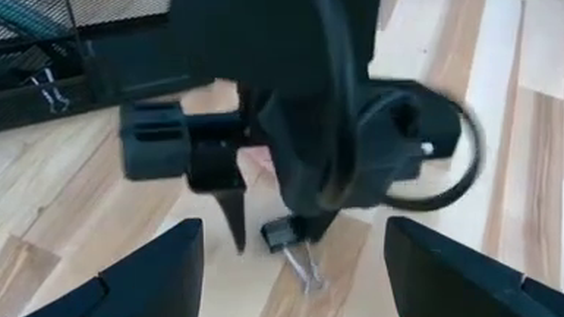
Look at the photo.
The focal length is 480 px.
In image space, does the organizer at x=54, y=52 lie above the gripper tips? yes
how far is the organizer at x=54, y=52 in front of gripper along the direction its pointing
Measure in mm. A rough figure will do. 294
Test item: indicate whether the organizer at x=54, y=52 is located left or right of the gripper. left
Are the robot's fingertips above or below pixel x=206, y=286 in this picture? above
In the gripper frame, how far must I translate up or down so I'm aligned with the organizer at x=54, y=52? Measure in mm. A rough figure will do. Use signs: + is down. -6
